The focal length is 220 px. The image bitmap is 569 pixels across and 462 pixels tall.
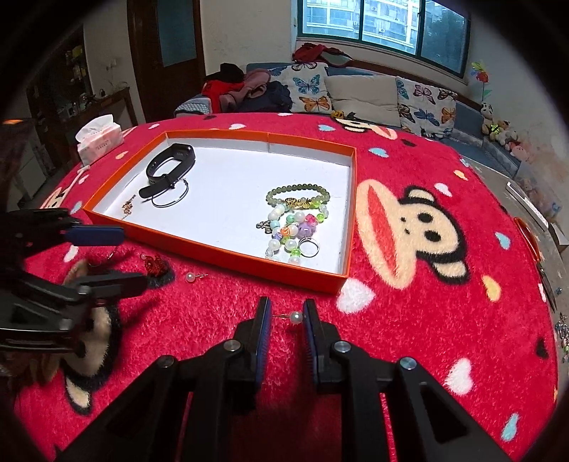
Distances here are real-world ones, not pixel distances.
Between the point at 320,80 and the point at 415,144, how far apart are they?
1225 mm

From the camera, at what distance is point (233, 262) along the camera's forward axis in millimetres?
134

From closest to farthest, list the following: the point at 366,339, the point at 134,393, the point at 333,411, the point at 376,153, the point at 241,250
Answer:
1. the point at 134,393
2. the point at 333,411
3. the point at 366,339
4. the point at 241,250
5. the point at 376,153

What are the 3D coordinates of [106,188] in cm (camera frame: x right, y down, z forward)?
(-19.9, -6.4, 17.7)

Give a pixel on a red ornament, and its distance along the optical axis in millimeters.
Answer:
(154, 265), 140 millimeters

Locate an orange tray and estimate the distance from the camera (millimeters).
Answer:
(227, 254), 127 millimeters

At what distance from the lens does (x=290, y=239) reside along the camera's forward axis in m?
0.15

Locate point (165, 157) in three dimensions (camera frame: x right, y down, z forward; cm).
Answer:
(-14.9, -11.0, 22.8)

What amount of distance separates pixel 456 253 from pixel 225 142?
27.7cm

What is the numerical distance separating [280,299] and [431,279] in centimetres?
11.5

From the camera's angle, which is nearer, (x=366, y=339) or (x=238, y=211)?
(x=366, y=339)

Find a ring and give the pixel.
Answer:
(308, 246)

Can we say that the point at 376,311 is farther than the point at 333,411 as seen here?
Yes

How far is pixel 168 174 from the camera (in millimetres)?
188

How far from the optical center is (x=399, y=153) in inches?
10.15

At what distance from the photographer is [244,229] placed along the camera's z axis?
0.549ft

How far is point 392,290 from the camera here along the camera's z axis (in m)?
0.14

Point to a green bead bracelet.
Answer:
[297,193]

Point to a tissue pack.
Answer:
[99, 139]

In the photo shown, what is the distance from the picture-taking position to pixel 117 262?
0.476 feet

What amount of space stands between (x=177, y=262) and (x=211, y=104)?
3.705ft

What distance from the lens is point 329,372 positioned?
67mm

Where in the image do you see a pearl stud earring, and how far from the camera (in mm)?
[294,317], 125 mm
